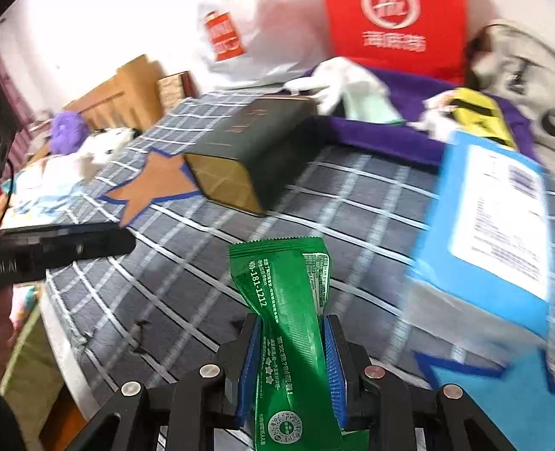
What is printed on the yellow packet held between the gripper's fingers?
The packet between the fingers is green, not yellow, and it has pale printing and a round emblem on it.
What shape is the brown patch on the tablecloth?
It is shaped like a star.
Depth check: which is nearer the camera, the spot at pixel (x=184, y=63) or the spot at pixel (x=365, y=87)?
The spot at pixel (x=365, y=87) is the nearer one.
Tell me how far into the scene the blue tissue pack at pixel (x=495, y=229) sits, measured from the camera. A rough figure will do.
The camera is 0.11 meters from the blue tissue pack at pixel (x=495, y=229).
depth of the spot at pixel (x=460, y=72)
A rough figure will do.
I'd say 0.28 meters.
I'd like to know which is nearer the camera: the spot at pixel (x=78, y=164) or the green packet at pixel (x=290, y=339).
The green packet at pixel (x=290, y=339) is closer to the camera.
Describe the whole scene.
A black gripper holds a green packet over a table covered with a dark cloth with pale grid lines and star shapes. A dark box with a tan end, a blue and white package and a purple container of cloth-like items are on the table. Behind them are a white plastic bag, a red bag and some wooden furniture.
